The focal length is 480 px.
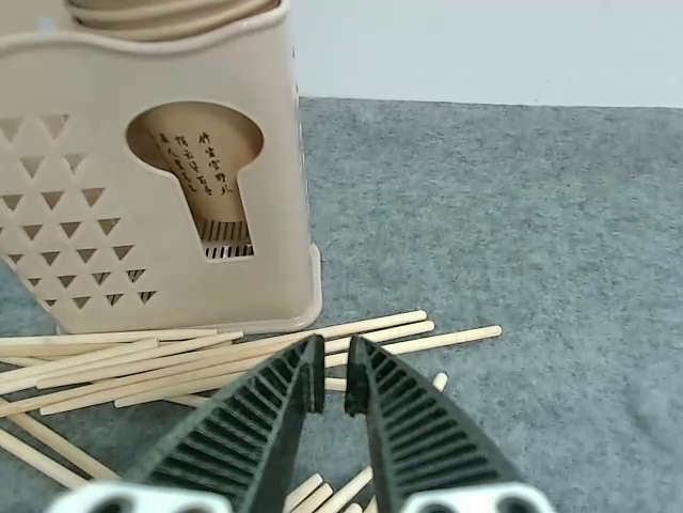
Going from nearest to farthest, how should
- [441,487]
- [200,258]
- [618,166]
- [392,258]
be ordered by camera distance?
[441,487], [200,258], [392,258], [618,166]

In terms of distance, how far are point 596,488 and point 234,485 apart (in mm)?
174

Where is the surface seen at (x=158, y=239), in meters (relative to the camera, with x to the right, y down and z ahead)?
(-0.084, -0.007, 0.209)

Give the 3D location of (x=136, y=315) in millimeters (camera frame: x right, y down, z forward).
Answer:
(-110, 30, 243)

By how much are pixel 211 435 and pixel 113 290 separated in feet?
0.539

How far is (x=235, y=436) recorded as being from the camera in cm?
9.2

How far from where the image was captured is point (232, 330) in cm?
25.2

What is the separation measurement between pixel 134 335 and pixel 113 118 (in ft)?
0.399

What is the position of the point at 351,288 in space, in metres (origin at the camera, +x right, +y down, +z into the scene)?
(-0.001, 0.018, 0.280)

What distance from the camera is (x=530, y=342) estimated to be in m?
0.250

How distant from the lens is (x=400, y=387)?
10.5cm

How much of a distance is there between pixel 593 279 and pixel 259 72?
22.1cm

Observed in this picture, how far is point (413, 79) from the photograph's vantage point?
433 mm

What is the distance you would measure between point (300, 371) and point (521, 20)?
37.8 cm

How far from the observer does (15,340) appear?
244 millimetres

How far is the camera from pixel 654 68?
399mm

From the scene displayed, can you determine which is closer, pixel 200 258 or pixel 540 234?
pixel 200 258

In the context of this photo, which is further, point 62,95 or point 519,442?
point 519,442

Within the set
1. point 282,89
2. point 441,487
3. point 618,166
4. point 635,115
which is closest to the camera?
point 441,487

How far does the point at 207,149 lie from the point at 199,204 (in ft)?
0.105

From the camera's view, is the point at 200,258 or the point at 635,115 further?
the point at 635,115

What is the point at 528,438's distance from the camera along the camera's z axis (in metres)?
0.212

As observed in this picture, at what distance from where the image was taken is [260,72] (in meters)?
0.162
